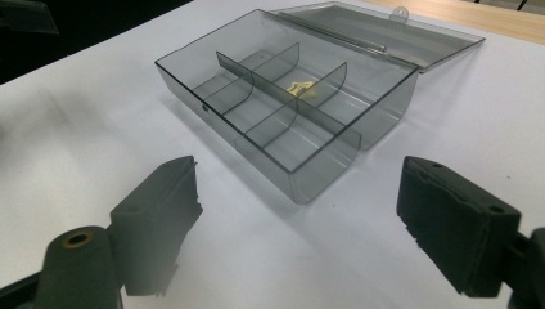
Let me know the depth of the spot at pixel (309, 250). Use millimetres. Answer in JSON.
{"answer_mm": 162}
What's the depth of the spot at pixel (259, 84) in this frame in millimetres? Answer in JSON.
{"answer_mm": 250}
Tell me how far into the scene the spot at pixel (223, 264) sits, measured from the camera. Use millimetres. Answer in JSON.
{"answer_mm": 165}
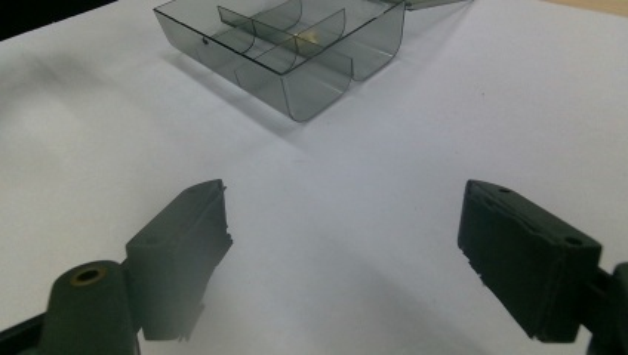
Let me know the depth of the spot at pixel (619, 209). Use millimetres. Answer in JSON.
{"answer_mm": 151}
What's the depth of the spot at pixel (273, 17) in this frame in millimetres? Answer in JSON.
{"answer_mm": 299}
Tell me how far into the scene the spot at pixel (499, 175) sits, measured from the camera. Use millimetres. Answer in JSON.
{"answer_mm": 172}
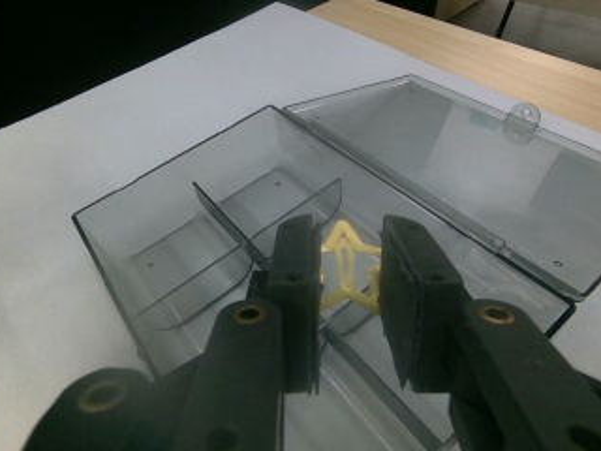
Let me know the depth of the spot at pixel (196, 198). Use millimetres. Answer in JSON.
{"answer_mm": 241}
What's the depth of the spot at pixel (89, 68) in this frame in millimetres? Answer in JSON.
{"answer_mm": 489}
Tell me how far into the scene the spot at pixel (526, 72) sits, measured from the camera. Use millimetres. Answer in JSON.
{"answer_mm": 330}
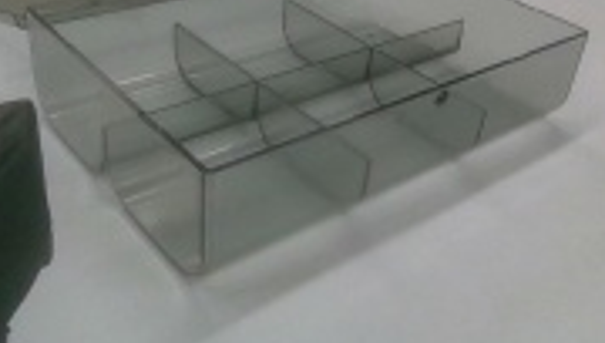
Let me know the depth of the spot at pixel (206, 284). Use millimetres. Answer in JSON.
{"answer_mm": 220}
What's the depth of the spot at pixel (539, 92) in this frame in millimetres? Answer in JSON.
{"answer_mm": 287}
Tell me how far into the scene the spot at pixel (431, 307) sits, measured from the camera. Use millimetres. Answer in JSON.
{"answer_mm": 221}
